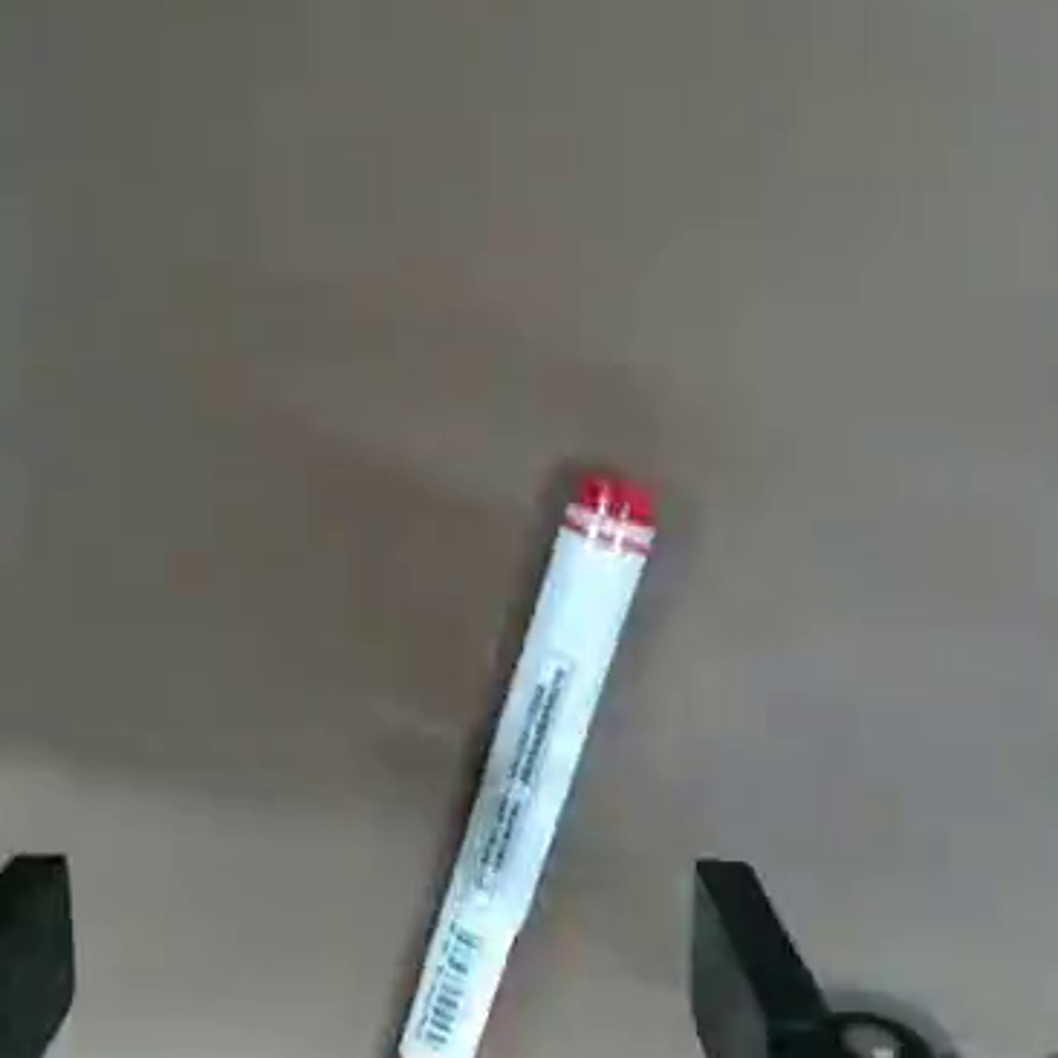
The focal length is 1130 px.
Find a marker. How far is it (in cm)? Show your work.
Location: (605, 533)
Edge pixels: (469, 829), (544, 852)
Apparent size = sqrt((544 - 469)^2 + (852 - 829)^2) = 78 px
Physical size: about 1.2 cm
Distance from the camera = focal length * physical size / apparent size = 1130 * 1.2 / 78 = 17.4 cm
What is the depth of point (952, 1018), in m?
0.207
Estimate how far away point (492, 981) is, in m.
0.186
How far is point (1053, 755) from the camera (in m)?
0.200
